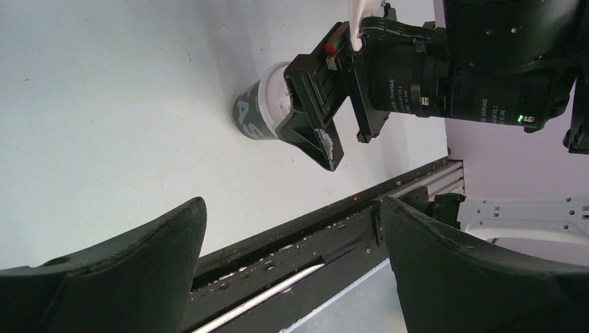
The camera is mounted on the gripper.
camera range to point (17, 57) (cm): 26
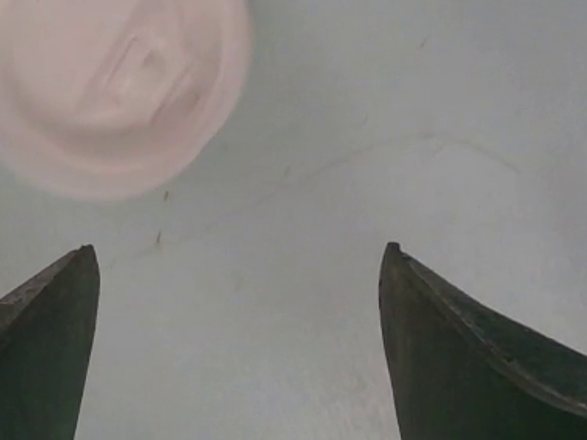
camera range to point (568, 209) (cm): 25
